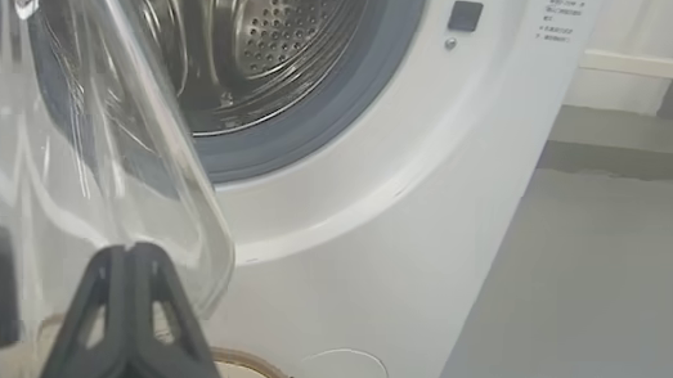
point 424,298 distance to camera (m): 0.63
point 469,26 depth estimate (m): 0.52
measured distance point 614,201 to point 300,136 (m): 1.06
